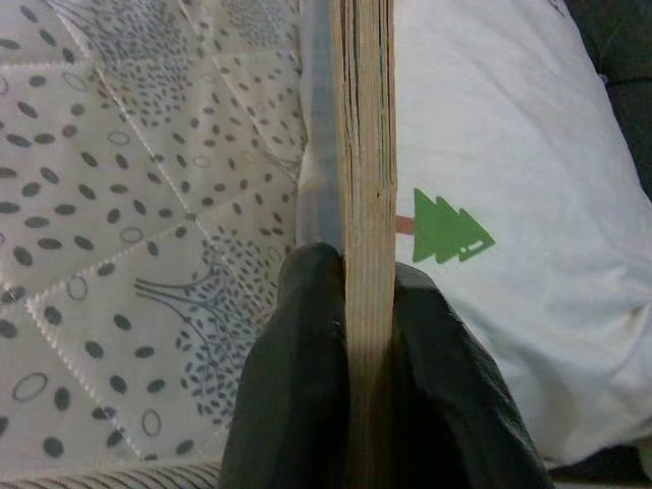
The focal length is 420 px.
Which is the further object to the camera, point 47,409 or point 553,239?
point 553,239

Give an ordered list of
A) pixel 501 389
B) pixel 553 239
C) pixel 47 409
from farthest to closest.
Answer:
pixel 553 239, pixel 47 409, pixel 501 389

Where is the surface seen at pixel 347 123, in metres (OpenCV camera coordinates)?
(0.004, -0.022, 0.079)

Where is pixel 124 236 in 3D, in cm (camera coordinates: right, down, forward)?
(-9.9, -0.3, 20.4)

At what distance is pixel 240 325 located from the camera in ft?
0.762

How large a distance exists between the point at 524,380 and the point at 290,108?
252 millimetres

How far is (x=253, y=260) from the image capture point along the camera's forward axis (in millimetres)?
255

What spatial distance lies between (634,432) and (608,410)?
50 millimetres

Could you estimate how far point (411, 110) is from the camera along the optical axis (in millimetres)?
248

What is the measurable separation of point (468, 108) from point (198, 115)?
0.167 metres

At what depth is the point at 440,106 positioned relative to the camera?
25.0 centimetres

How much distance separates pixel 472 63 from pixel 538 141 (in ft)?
0.210

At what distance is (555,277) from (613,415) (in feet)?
0.331

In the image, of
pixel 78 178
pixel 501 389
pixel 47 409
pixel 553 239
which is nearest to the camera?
pixel 501 389

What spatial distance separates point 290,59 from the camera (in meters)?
0.356

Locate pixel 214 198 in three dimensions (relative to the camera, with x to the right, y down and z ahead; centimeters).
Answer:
(-6.8, -2.7, 25.0)

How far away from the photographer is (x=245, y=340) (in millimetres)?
231

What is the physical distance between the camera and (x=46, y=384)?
6.42 inches

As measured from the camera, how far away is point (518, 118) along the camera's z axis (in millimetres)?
255

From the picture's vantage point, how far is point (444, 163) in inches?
9.29

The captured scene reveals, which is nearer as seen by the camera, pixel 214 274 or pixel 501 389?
pixel 501 389

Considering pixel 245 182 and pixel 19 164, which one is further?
pixel 245 182

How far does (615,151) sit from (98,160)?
321 mm
